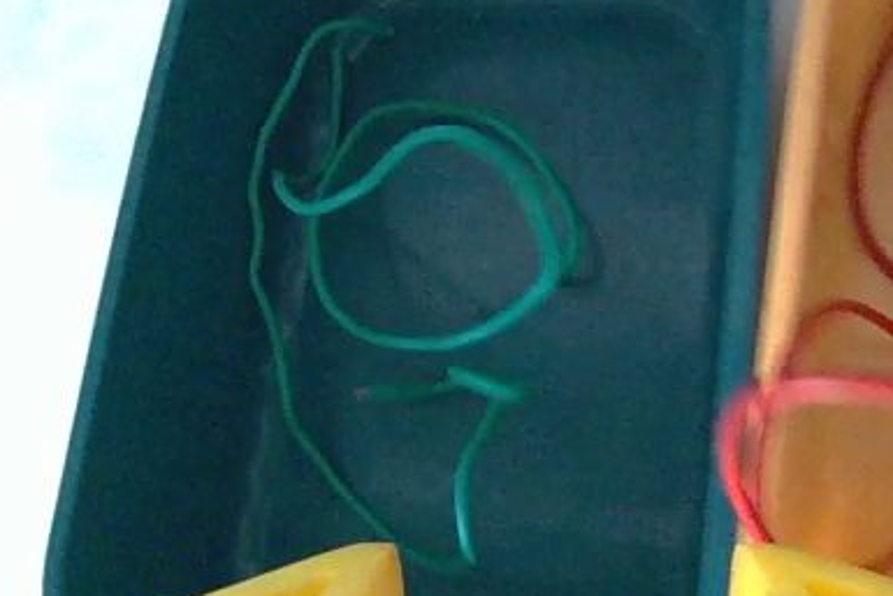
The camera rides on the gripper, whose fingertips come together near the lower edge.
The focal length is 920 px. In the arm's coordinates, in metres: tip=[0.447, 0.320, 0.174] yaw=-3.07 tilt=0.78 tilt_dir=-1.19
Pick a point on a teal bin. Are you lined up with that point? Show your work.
Teal bin: at (121, 446)
Going straight down, the gripper lands at: (737, 545)
Error right in the picture ~ -0.147 m
Error up in the picture ~ 0.026 m
Picture right, in the arm's axes = (cos(yaw), sin(yaw)) = (cos(-3.07), sin(-3.07)) = (-0.997, -0.072)
Picture up, in the arm's axes = (-sin(yaw), cos(yaw)) = (0.072, -0.997)
Move = error right * picture right + error up * picture up = -0.147 * (-0.997, -0.072) + 0.026 * (0.072, -0.997) = (0.148, -0.015) m
New position = tip + move = (0.447, 0.320) + (0.148, -0.015) = (0.595, 0.305) m
Length of the move = sqrt(0.148**2 + (-0.015)**2) = 0.149 m
Lined up (within 0.02 m)? 0.149 >= 0.02, so no
